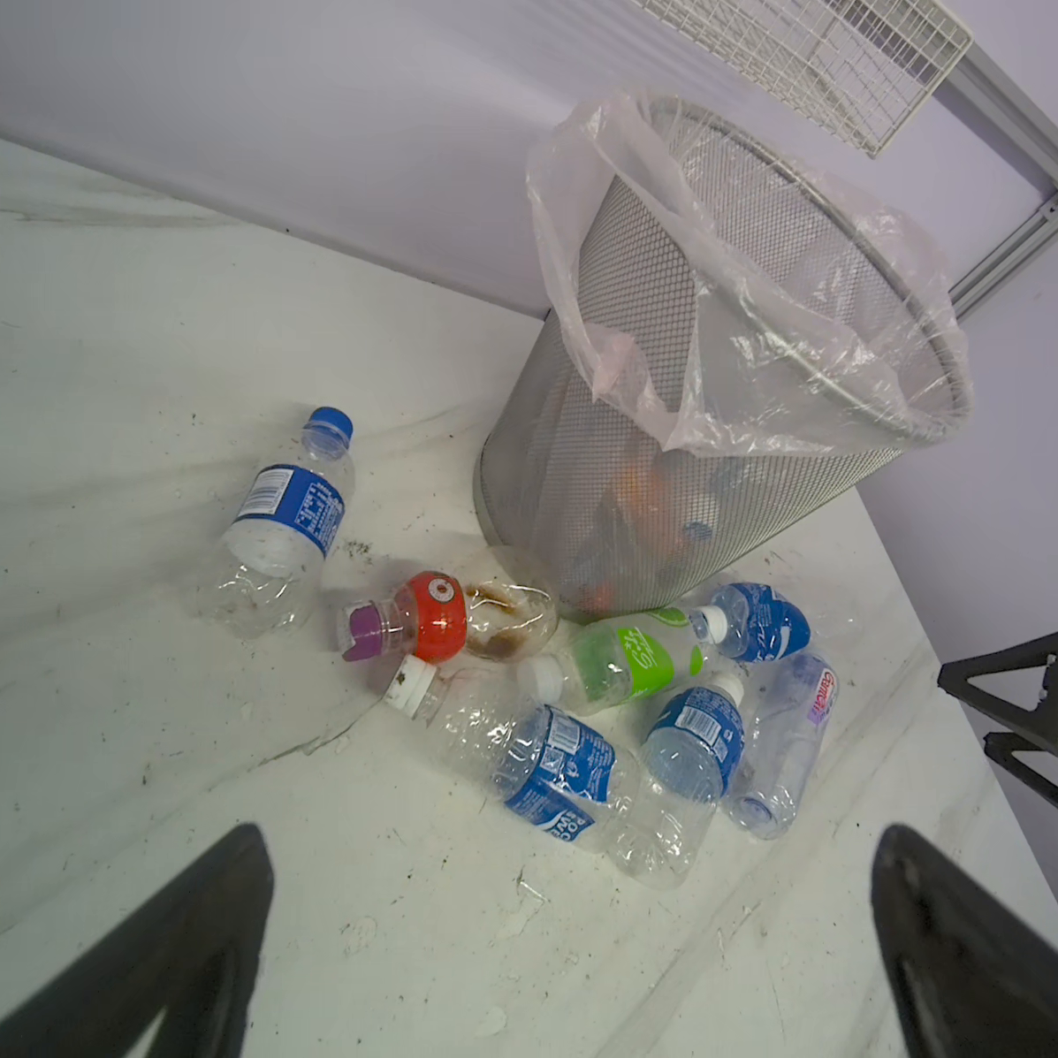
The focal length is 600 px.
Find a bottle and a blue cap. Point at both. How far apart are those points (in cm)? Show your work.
Bottle: pixel (790, 716), depth ~ 49.2 cm
Blue cap: pixel (324, 417), depth ~ 41.7 cm
Offset in the image plane ~ 41.5 cm
Depth offset = 49.2 - 41.7 = 7.5 cm
Straight-line distance = sqrt(offset in the image plane**2 + depth offset**2) = sqrt(41.5**2 + 7.5**2) = 42.2 cm
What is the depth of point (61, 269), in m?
0.423
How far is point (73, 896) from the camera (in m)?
0.269
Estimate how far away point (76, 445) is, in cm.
36.8
